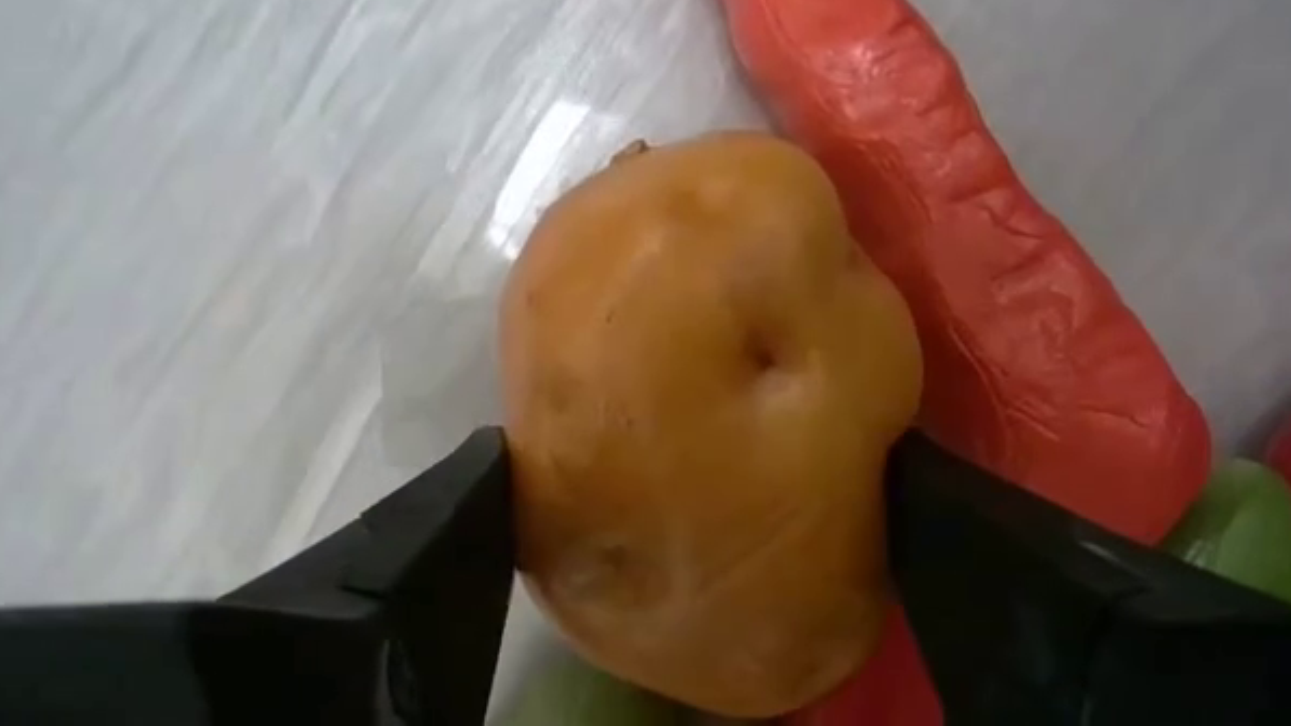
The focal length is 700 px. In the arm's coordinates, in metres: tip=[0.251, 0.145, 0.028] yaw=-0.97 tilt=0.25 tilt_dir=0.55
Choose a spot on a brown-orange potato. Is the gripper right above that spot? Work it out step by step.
Brown-orange potato: pixel (690, 400)
Spot straight below the gripper: (698, 466)
Offset right in the picture ≈ -0.003 m
Offset up in the picture ≈ 0.014 m
Picture right, in the arm's axes = (cos(yaw), sin(yaw)) = (cos(-0.97), sin(-0.97)) = (0.565, -0.825)
Picture up, in the arm's axes = (-sin(yaw), cos(yaw)) = (0.825, 0.565)
Move = offset right · picture right + offset up · picture up = -0.003 · (0.565, -0.825) + 0.014 · (0.825, 0.565) = (0.010, 0.010) m
New position = tip + move = (0.251, 0.145) + (0.010, 0.010) = (0.261, 0.155) m
Length of the move = √(0.010² + 0.010²) = 0.014 m
Lined up (within 0.02 m)? 0.014 < 0.02, so yes
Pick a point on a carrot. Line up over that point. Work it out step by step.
Carrot: pixel (974, 273)
Spot straight below the gripper: (698, 466)
Offset right in the picture ≈ 0.046 m
Offset up in the picture ≈ 0.030 m
Picture right, in the arm's axes = (cos(yaw), sin(yaw)) = (cos(-0.97), sin(-0.97)) = (0.565, -0.825)
Picture up, in the arm's axes = (-sin(yaw), cos(yaw)) = (0.825, 0.565)
Move = offset right · picture right + offset up · picture up = 0.046 · (0.565, -0.825) + 0.030 · (0.825, 0.565) = (0.051, -0.021) m
New position = tip + move = (0.251, 0.145) + (0.051, -0.021) = (0.302, 0.124) m
Length of the move = √(0.051² + (-0.021)²) = 0.055 m
Lined up before the move (within 0.02 m)? 0.055 ≥ 0.02, so no
